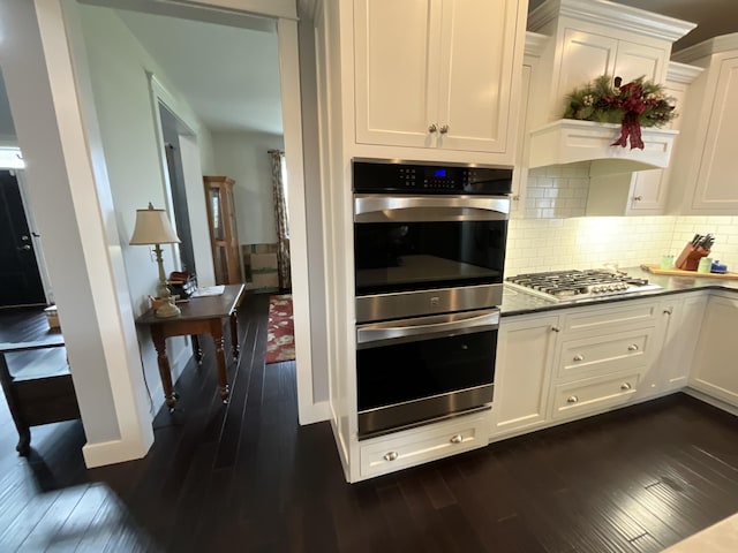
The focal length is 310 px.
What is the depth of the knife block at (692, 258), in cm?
248.4
